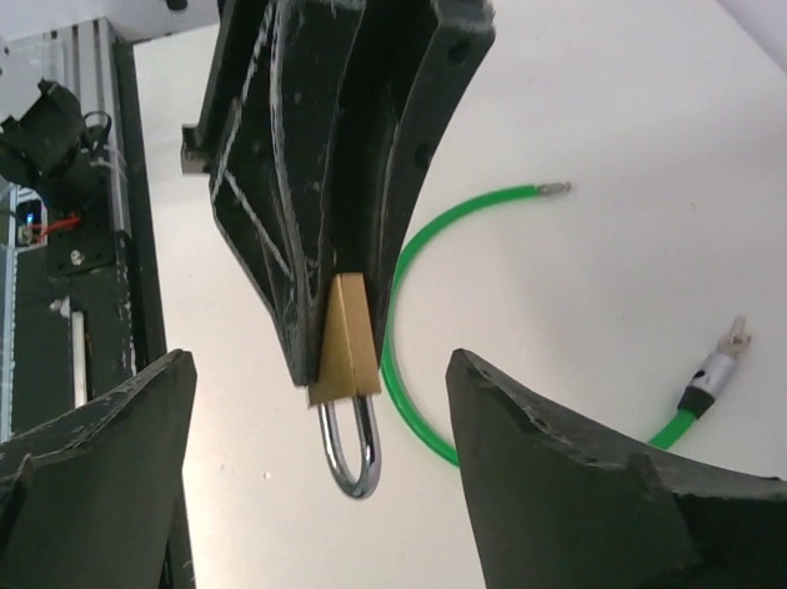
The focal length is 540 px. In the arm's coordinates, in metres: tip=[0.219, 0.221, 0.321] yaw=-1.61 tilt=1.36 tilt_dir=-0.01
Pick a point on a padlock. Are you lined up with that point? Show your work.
Padlock: pixel (347, 343)
Spot straight below the gripper: (332, 385)
Offset right in the image ≈ 0.006 m
Offset up in the image ≈ 0.010 m
Image right, in the arm's axes = (cos(yaw), sin(yaw)) = (cos(-1.61), sin(-1.61)) = (-0.039, -0.999)
Image up, in the arm's axes = (-sin(yaw), cos(yaw)) = (0.999, -0.039)
Move = offset right * image right + offset up * image up = 0.006 * (-0.039, -0.999) + 0.010 * (0.999, -0.039) = (0.010, -0.006) m
New position = tip + move = (0.219, 0.221) + (0.010, -0.006) = (0.229, 0.215) m
Length of the move = sqrt(0.010^2 + (-0.006)^2) = 0.012 m
Lined up (within 0.02 m)? 0.012 < 0.02, so yes
